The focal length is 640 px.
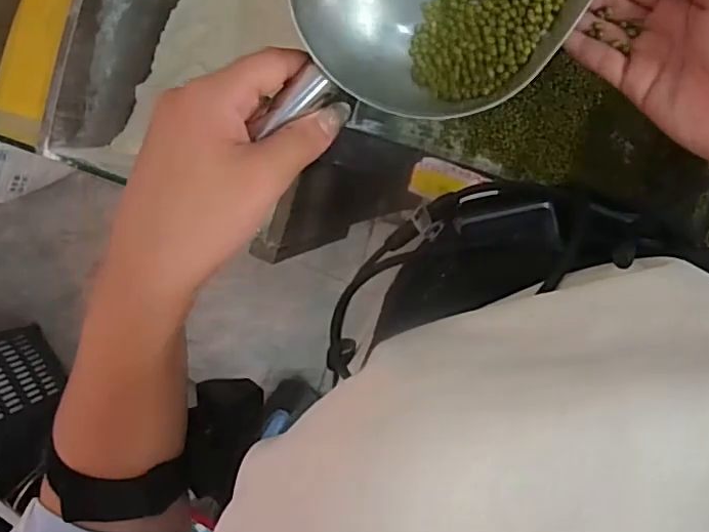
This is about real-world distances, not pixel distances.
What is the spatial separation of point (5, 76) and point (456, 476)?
0.919m

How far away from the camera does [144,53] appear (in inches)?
27.55

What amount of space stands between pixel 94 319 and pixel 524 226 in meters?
0.208

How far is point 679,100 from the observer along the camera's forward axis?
253 millimetres

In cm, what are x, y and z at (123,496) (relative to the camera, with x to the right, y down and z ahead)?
(-11.0, 10.6, 26.9)

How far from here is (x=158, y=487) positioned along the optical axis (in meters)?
0.277

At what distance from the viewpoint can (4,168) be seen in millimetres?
1359

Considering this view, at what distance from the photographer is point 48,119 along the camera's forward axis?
0.595 metres

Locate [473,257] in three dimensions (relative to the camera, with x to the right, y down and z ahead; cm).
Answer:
(6.1, -0.5, 32.6)

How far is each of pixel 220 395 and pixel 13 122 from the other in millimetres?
701

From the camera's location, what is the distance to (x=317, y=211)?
0.600 m

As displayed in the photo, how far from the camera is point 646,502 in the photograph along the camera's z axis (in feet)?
0.443

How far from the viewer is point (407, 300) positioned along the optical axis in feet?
1.138

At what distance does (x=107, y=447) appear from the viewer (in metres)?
0.250

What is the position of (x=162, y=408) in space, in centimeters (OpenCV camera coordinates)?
(-8.3, 6.0, 25.7)
